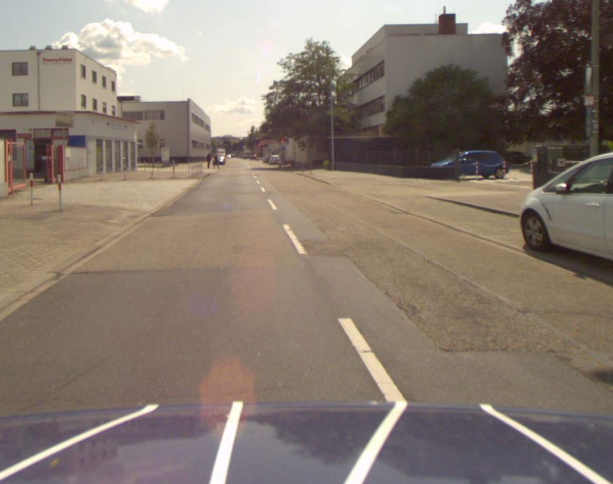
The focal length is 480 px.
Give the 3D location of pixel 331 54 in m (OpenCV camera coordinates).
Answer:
(2.58, -20.66, 51.62)

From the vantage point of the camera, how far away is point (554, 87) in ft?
120

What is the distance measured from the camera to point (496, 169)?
2662cm

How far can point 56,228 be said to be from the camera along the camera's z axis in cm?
1018

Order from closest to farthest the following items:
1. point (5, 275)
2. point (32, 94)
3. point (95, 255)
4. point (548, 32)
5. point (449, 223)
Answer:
point (5, 275), point (95, 255), point (449, 223), point (548, 32), point (32, 94)

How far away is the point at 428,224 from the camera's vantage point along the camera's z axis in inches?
474

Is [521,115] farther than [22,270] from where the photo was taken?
Yes

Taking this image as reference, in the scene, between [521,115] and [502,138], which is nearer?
[521,115]

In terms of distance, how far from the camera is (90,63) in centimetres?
5348

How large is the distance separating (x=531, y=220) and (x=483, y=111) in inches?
1607

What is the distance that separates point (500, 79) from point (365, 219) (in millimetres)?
39354

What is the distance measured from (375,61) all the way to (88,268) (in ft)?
153

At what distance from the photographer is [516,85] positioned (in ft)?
125

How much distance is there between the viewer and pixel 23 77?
4918cm

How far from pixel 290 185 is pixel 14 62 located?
146 ft

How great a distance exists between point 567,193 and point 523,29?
34181 millimetres

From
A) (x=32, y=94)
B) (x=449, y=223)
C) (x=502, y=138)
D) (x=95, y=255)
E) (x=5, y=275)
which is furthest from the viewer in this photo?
(x=32, y=94)

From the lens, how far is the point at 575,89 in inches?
1433

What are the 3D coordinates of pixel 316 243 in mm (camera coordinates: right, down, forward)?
(115, 4, 9004)

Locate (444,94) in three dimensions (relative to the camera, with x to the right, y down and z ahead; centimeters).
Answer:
(1175, -1296, 4274)

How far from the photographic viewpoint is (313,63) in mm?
51793

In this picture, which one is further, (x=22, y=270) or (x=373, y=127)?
(x=373, y=127)

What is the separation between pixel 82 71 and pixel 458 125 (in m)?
40.9
